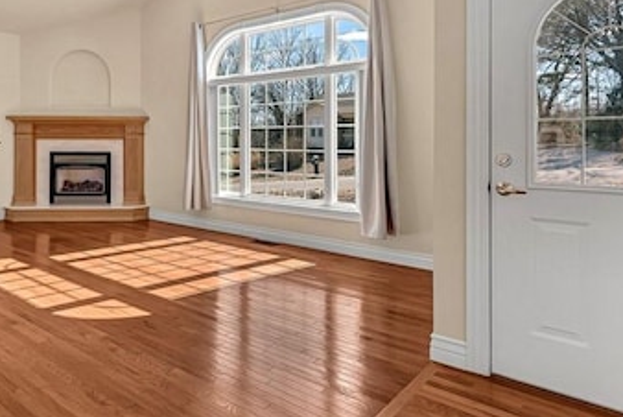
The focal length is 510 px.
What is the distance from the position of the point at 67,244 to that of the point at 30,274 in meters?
1.15

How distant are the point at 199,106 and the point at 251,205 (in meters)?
1.39

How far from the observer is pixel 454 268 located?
2785 millimetres

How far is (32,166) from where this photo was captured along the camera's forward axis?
6441mm

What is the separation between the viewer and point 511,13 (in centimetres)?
248

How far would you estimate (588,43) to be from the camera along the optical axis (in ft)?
7.71

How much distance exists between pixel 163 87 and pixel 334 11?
2.75m

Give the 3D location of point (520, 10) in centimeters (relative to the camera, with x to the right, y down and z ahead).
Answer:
(96, -94, 245)

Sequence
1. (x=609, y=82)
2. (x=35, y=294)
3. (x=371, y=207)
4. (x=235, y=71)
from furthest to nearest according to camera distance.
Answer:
(x=235, y=71)
(x=371, y=207)
(x=35, y=294)
(x=609, y=82)

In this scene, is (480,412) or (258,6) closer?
(480,412)

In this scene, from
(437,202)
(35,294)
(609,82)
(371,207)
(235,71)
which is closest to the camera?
(609,82)

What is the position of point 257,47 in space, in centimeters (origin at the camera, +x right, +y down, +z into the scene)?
(-65, -192, 576)

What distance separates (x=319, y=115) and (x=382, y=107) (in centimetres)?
93

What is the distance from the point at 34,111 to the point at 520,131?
20.6 feet

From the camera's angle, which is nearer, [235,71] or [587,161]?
[587,161]

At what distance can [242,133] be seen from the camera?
6.00 m

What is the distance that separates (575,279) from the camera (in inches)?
98.6

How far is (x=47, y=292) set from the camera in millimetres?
3589

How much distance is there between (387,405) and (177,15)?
548 cm

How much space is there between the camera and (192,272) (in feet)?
14.2

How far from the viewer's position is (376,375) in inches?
106

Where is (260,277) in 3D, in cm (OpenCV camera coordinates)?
(-45, 55, 426)

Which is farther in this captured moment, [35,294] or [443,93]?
[35,294]
